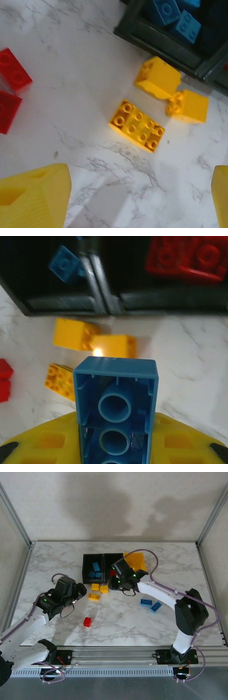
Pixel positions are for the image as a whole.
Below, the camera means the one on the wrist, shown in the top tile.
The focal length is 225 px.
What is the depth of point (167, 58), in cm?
25.3
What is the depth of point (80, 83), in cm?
23.5
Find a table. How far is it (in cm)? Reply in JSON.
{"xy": [71, 21], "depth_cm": 23.4}
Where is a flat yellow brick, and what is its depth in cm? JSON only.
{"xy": [137, 125], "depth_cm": 24.2}
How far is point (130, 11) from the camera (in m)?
0.21
